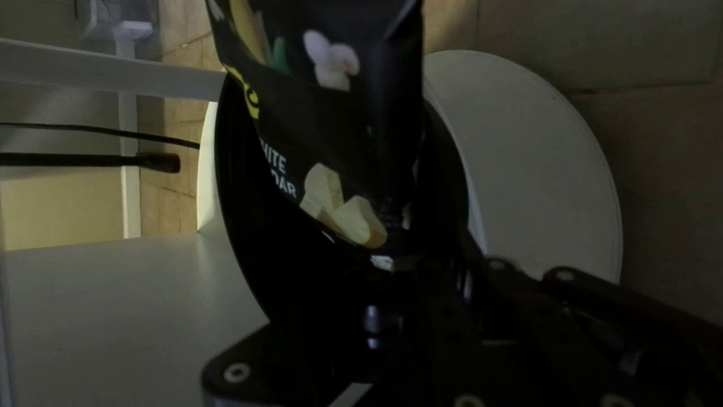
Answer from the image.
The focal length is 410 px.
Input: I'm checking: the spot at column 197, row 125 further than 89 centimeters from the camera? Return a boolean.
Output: True
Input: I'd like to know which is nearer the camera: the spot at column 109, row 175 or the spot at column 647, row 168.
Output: The spot at column 647, row 168
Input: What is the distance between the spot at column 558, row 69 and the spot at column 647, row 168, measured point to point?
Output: 18.7 centimeters
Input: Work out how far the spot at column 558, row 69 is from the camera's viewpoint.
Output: 60.5 centimeters
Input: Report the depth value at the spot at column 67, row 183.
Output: 227.6 centimeters
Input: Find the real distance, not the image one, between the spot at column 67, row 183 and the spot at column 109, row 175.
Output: 20.6 centimeters
